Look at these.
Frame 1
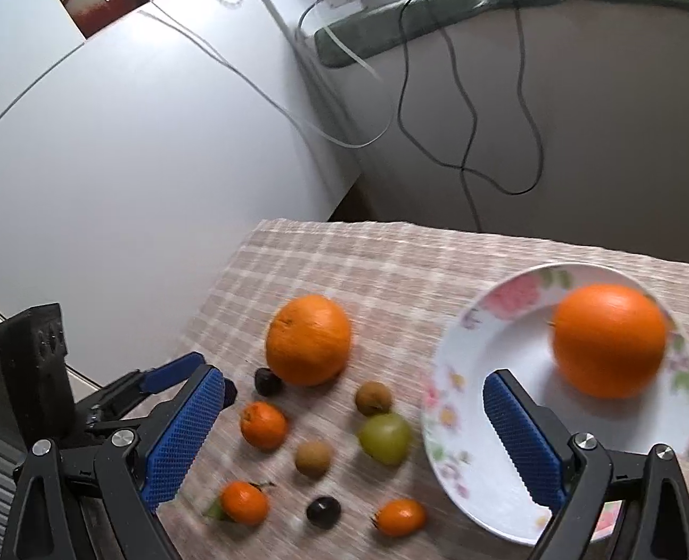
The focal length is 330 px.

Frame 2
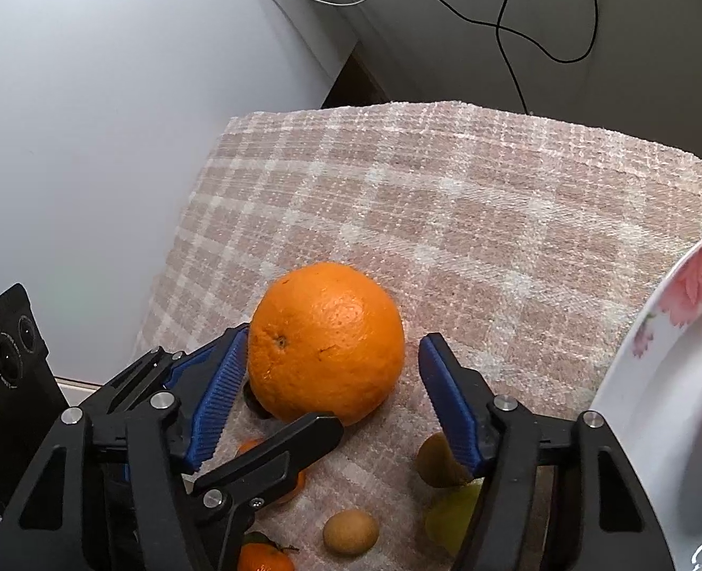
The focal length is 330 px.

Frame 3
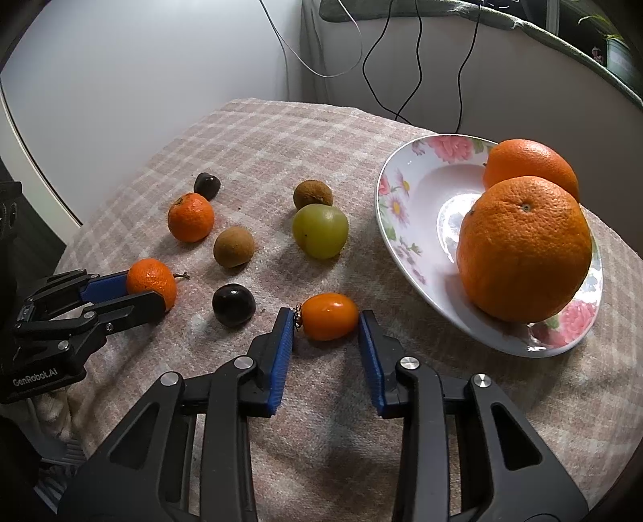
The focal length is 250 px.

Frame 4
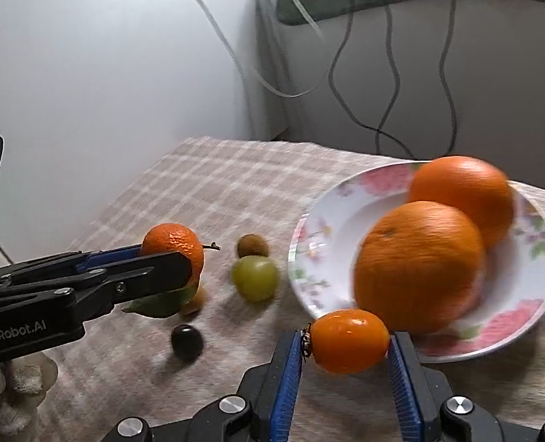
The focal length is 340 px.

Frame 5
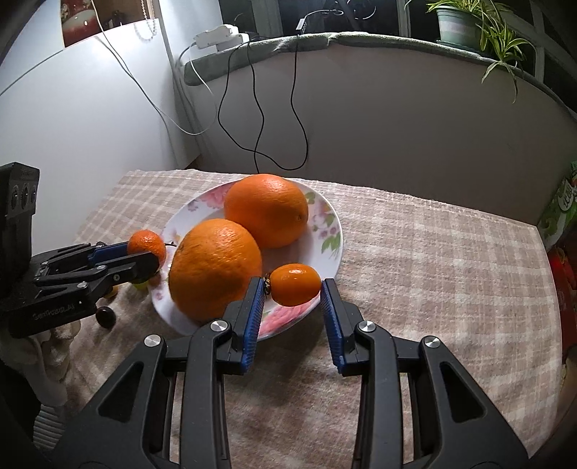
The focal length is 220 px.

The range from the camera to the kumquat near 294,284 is 11.3 centimetres.
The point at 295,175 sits 62.5 centimetres from the camera.
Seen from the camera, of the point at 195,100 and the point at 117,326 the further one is the point at 195,100.
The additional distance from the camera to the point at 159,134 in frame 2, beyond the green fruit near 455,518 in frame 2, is 16.9 centimetres.
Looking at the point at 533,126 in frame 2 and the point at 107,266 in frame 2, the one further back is the point at 107,266 in frame 2.
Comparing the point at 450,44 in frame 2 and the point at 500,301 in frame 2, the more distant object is the point at 450,44 in frame 2.
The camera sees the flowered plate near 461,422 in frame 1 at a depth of 17.5 centimetres.
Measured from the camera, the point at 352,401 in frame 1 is 24.2 centimetres away.
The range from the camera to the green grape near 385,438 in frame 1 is 18.7 centimetres.
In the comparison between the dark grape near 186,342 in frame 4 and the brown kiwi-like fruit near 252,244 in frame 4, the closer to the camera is the dark grape.
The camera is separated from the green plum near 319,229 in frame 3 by 13.8 centimetres.
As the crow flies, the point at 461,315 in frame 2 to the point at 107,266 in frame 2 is 32.4 centimetres.
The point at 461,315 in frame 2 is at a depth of 14.4 centimetres.
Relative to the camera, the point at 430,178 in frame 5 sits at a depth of 47.5 centimetres.
